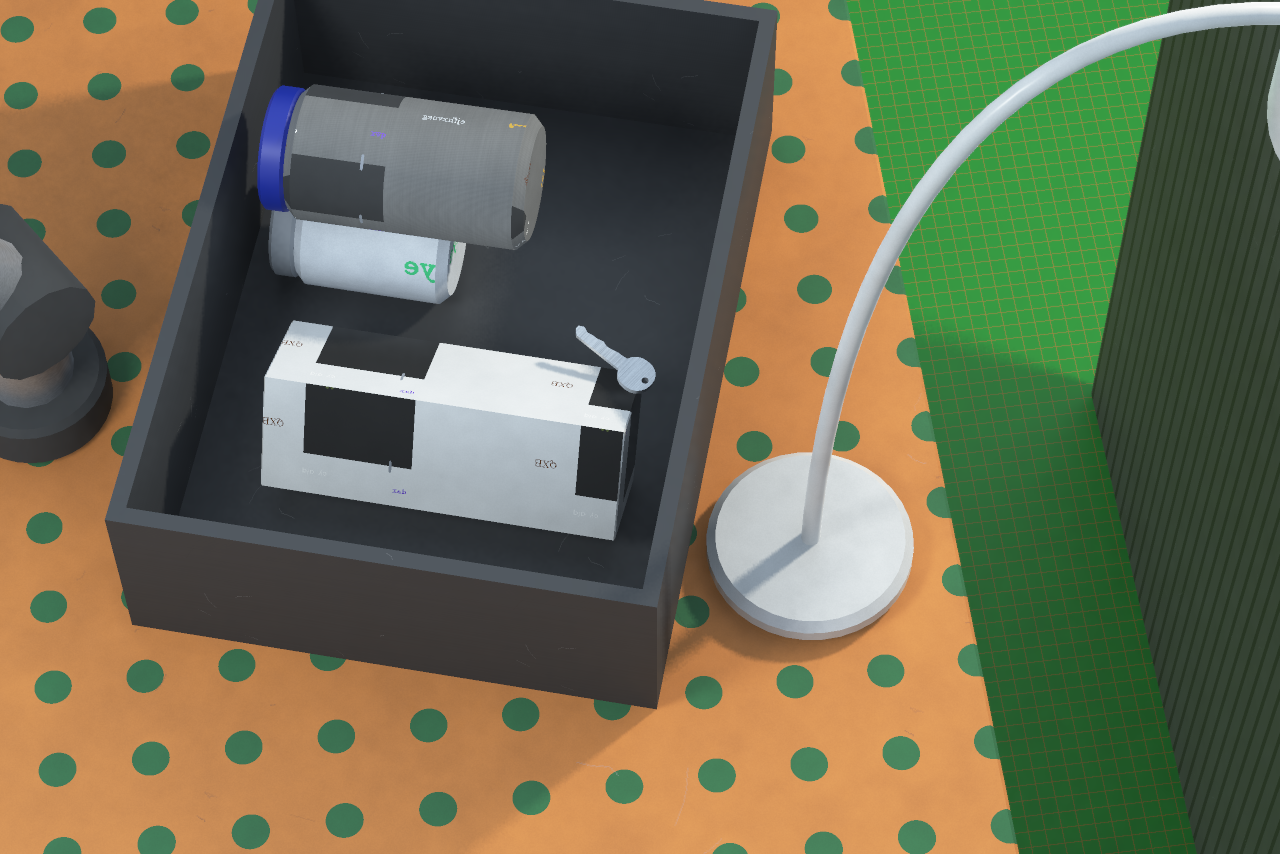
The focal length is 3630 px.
By my estimate, the key at column 624, row 366 is 2.03 metres from the camera.
Looking through the camera, the jar at column 402, row 165 is about 2.02 metres away.
The nearer to the camera, of point column 1267, row 728 and the box at column 449, row 430, is the box at column 449, row 430.
